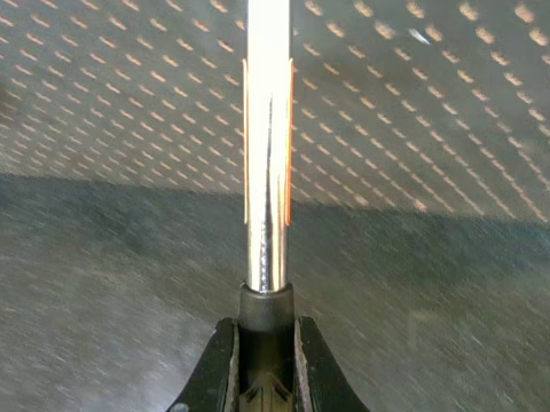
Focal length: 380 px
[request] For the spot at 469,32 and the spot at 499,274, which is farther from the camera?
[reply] spot at 499,274
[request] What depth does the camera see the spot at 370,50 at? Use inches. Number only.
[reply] 8.1
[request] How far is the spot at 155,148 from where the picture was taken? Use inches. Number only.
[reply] 12.7
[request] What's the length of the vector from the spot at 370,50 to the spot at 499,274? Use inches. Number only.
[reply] 8.7
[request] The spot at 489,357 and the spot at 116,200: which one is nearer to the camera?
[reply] spot at 489,357
